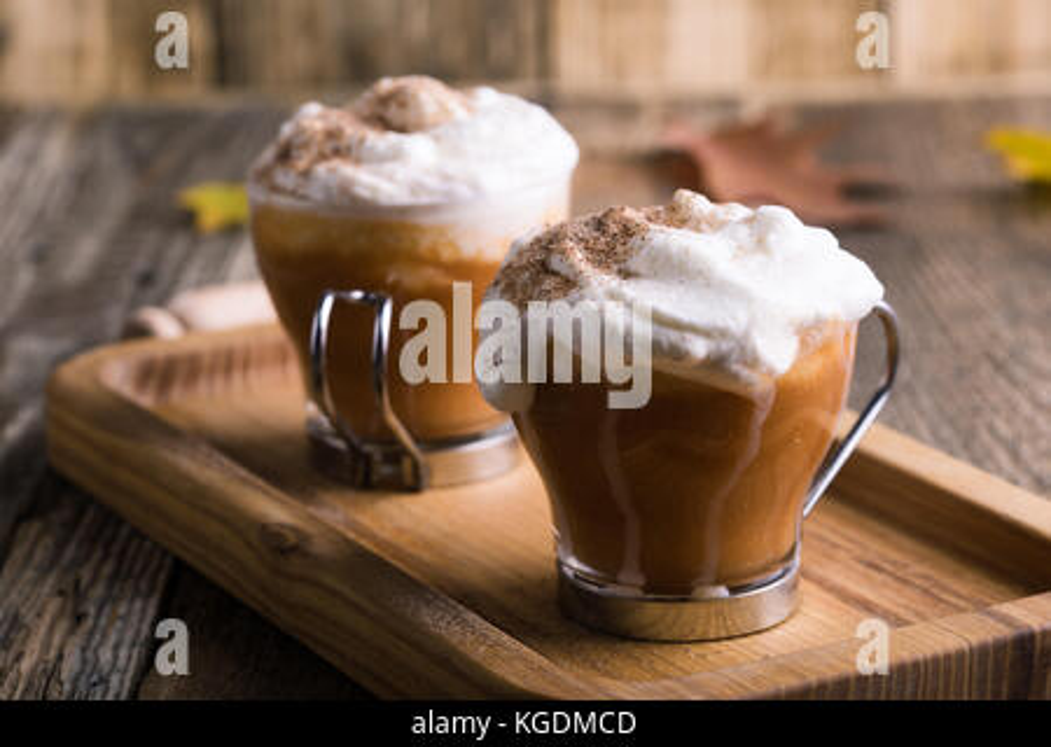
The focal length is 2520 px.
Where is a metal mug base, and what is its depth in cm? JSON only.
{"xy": [678, 608], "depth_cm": 61.1}
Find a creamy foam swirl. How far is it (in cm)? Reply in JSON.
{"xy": [699, 283], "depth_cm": 58.1}
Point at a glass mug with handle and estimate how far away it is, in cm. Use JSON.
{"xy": [699, 423], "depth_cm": 58.3}
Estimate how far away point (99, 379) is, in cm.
78.0
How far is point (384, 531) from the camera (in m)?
0.697
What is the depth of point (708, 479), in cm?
59.6
